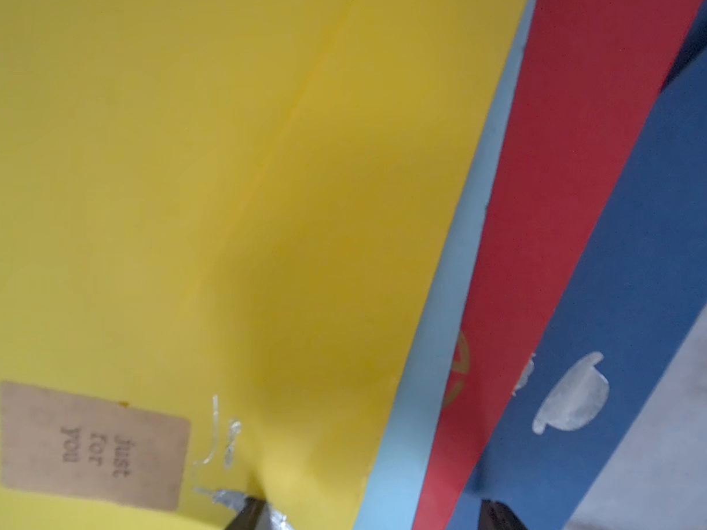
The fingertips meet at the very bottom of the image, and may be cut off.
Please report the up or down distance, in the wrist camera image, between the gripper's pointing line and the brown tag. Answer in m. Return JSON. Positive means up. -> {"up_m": 0.019}
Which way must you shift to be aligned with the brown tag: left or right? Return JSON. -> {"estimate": "left"}
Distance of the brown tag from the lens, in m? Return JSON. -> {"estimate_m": 0.090}
